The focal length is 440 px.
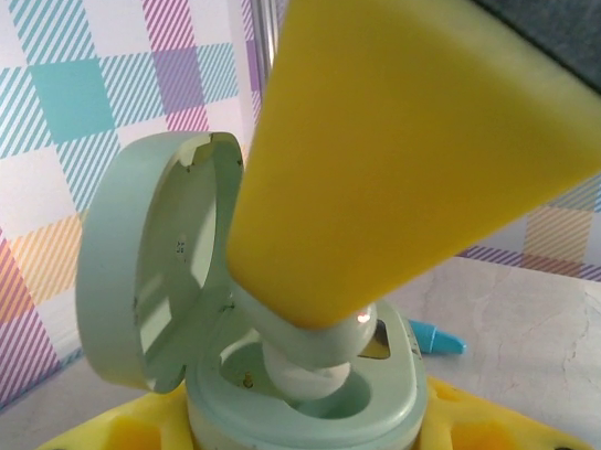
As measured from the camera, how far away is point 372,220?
0.139 ft

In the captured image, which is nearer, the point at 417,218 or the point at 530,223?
the point at 417,218

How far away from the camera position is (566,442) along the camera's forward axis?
0.199 feet

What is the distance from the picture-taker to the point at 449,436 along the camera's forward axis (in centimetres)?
6.2

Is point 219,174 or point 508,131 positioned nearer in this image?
point 508,131

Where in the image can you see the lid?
(146, 272)

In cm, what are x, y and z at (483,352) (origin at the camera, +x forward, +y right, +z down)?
(49.7, 21.4, 14.9)

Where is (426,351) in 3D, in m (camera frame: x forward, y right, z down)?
(0.492, 0.146, 0.146)

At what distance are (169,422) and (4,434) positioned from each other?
1.681ft

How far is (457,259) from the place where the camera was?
2.288 ft

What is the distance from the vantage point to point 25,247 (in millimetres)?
503

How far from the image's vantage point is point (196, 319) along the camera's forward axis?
0.088 meters

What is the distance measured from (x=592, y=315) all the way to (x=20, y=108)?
0.726 meters

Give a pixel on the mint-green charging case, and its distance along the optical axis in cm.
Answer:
(301, 438), 5.3 cm

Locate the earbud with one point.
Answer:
(312, 361)

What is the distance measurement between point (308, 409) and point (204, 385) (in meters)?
0.016

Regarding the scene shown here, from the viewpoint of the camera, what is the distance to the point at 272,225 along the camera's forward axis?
0.046 metres

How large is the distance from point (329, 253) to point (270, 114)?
1.5cm

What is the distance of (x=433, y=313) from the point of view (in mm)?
572

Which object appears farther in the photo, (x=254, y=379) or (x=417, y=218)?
(x=254, y=379)
